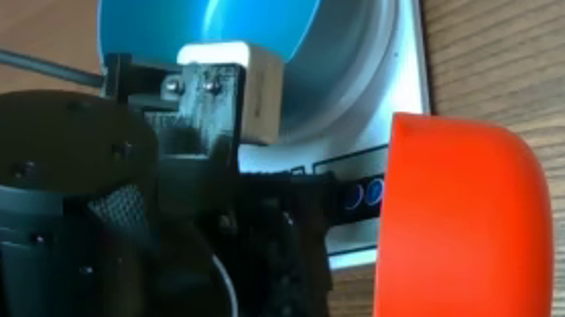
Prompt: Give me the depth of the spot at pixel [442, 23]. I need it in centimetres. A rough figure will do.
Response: about 39 centimetres

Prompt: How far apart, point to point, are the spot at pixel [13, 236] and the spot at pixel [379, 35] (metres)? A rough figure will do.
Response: about 0.24 metres

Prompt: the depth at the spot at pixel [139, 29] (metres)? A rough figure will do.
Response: about 0.42 metres

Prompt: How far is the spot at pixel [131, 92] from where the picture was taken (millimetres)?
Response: about 288 millimetres

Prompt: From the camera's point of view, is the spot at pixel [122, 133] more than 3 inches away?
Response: yes

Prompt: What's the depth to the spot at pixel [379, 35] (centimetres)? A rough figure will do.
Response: about 37 centimetres

